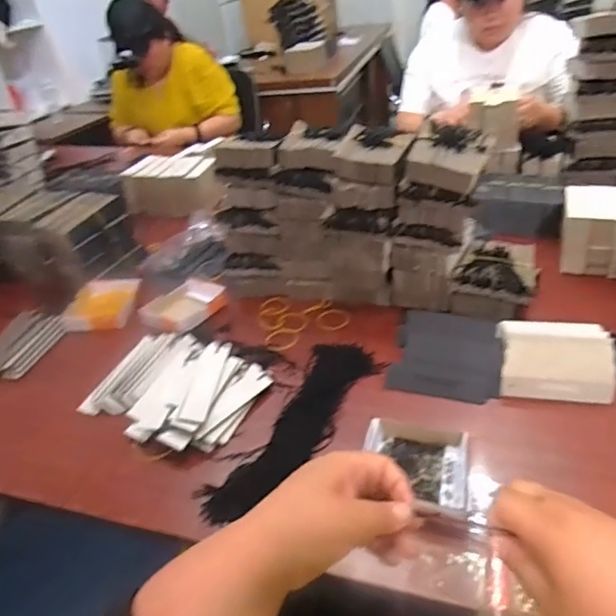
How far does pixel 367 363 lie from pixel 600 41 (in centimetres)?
71.4

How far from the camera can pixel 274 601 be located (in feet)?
1.123

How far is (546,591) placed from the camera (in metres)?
0.314

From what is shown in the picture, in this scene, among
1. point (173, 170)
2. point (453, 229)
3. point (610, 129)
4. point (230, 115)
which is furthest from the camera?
point (230, 115)

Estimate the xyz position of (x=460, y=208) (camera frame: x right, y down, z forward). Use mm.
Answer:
(218, -143, 690)

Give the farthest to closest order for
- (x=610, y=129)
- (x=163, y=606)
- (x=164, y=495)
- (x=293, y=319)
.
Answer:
(x=610, y=129) → (x=293, y=319) → (x=164, y=495) → (x=163, y=606)

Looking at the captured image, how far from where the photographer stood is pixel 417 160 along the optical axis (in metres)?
0.662

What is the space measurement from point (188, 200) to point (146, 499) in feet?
2.548

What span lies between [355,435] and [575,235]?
1.667 feet

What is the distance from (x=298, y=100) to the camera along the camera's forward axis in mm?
2153

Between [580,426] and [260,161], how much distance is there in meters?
0.566

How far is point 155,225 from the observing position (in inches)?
45.48

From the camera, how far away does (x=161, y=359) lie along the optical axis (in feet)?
2.400

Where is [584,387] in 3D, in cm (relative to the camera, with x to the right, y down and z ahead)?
(34.1, 9.6, 61.2)

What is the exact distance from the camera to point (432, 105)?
1.428 m

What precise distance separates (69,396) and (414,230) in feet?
2.077

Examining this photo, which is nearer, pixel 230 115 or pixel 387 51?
pixel 230 115

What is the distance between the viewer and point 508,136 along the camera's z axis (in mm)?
1088

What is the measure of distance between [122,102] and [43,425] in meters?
1.247

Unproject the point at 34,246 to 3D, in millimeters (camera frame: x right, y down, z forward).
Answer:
(-497, -114, 916)

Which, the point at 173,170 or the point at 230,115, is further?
the point at 230,115

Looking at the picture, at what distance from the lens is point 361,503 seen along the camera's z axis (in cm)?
35.8

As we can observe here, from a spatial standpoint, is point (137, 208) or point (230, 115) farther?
point (230, 115)
